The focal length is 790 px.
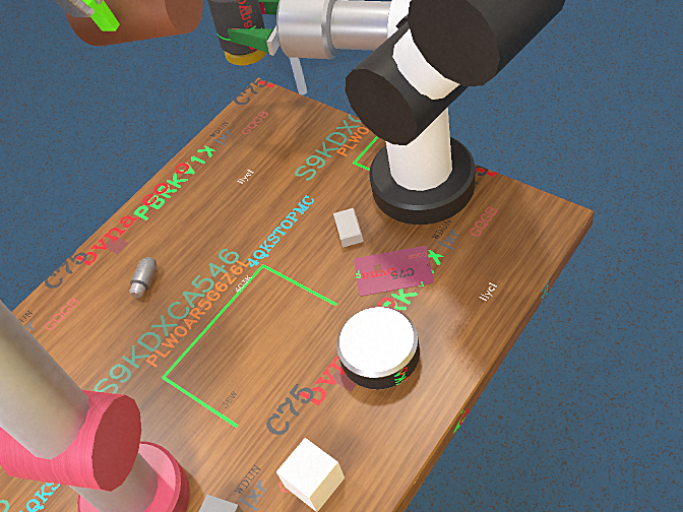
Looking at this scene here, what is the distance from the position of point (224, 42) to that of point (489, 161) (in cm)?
133.3

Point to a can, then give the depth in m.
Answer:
(378, 347), 0.804 m

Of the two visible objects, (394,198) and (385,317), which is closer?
(385,317)

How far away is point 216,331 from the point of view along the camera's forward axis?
2.922ft

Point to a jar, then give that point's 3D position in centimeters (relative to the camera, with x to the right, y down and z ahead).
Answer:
(237, 19), at (-12.7, -28.8, 96.4)

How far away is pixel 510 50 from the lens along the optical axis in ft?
2.137

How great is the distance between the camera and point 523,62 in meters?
2.423

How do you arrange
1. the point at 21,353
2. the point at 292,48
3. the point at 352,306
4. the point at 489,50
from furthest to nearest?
the point at 292,48 > the point at 352,306 > the point at 489,50 > the point at 21,353

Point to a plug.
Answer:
(142, 276)

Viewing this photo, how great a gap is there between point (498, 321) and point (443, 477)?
3.071ft

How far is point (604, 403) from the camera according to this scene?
5.650ft

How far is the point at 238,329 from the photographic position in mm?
888

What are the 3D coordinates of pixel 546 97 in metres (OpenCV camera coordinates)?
(0.608, -0.472, 2.318)

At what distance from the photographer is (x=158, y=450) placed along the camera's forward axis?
77.5 centimetres

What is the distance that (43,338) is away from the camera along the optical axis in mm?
924

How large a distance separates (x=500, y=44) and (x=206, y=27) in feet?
7.602

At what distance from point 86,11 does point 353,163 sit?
438 mm

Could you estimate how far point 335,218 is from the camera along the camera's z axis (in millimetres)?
939

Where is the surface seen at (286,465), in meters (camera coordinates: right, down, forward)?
(-0.052, 0.196, 0.737)

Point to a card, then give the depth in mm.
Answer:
[393, 270], 901 mm

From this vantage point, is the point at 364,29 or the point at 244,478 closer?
the point at 244,478
